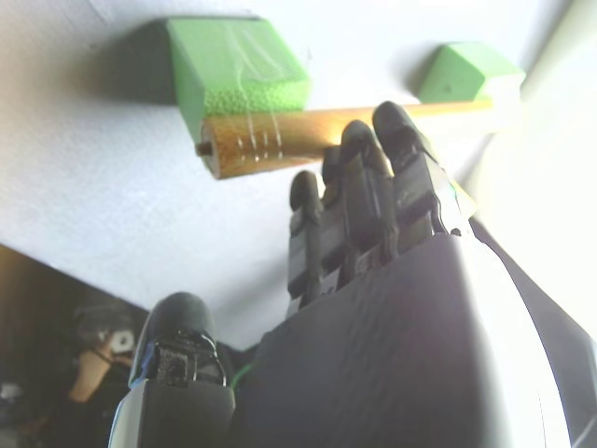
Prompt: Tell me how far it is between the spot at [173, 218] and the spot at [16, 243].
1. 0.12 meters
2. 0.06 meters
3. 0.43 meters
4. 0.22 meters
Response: 1. 0.12 meters

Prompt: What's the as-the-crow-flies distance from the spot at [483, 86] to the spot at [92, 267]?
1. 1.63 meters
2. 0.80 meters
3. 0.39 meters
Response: 3. 0.39 meters

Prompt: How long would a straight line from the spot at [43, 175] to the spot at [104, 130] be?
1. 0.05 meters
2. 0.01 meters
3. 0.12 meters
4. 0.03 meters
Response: 1. 0.05 meters

